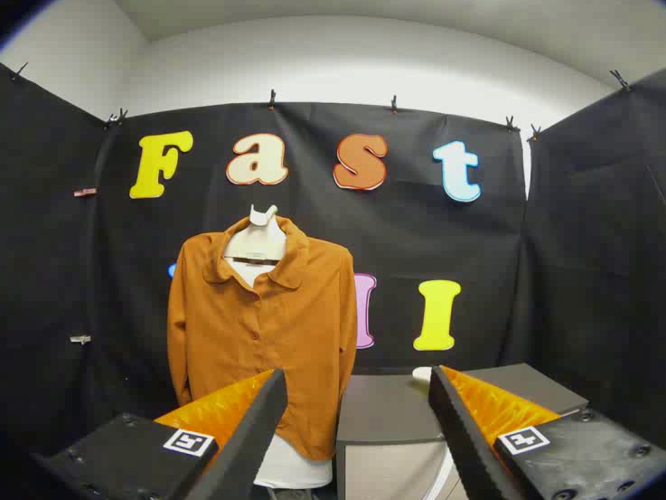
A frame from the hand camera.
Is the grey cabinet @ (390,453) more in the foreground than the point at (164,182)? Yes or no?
Yes
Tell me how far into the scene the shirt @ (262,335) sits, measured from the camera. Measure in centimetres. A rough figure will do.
59
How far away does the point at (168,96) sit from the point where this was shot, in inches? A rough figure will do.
42
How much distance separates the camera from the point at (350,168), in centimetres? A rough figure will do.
103
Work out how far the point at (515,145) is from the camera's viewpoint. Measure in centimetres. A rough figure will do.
103
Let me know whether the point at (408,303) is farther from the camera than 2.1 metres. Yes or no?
No
